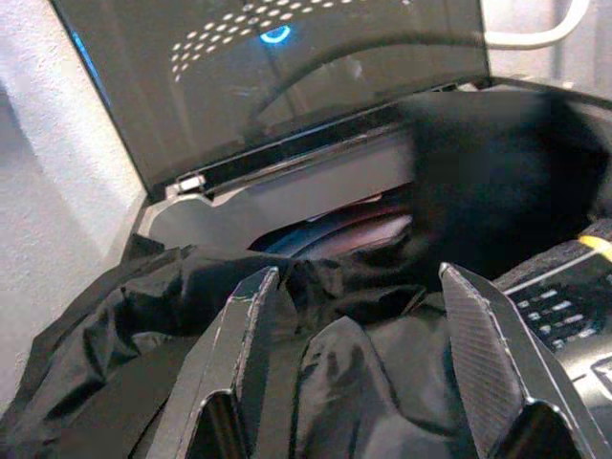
Which object lies further away from the lens, the spot at 466,24 or the black cloth located at 363,382?
Answer:
spot at 466,24
Which object lies further away from the lens, the spot at 114,176 or the spot at 591,265?
Answer:
spot at 114,176
Which object lies further away from the lens, the spot at 491,44 or the spot at 96,215?
Answer:
spot at 96,215
Which object lies further away from the lens, the spot at 288,175 or the spot at 99,205?
Answer:
spot at 99,205
